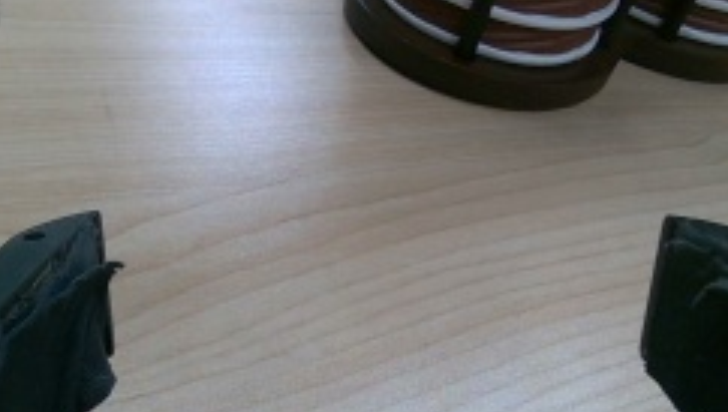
Work out how far pixel (720, 55) is from the camera's viewpoint. Use centimeters. Reply in plain English.
From the lens, pixel (720, 55) is about 27.7 cm away.
What is the true 3D distance from pixel (533, 329) to pixel (555, 133) in centimeters? Reply in plain English.
Going straight from pixel (533, 329) to pixel (555, 133) covers 8.9 cm.
Order pixel (284, 94) and pixel (109, 157) by distance to the camera: which is closest? Reply in plain English.
From the camera's viewpoint, the closer of pixel (284, 94) and pixel (109, 157) is pixel (109, 157).
Which of pixel (533, 329) and pixel (555, 133) is at the greater distance from the camera? Reply in plain English.
When pixel (533, 329) and pixel (555, 133) are compared by camera distance, the farther is pixel (555, 133).
Pixel (687, 395) nearer to the lens than pixel (154, 242)? Write 1 for yes and 0 for no.
1
Estimate, in the real 3D scene, the distance from pixel (109, 157) to pixel (720, 55). Use centimeters. Reply in plain English.
Measured point to point, pixel (109, 157) and pixel (720, 55) are 24.1 cm apart.
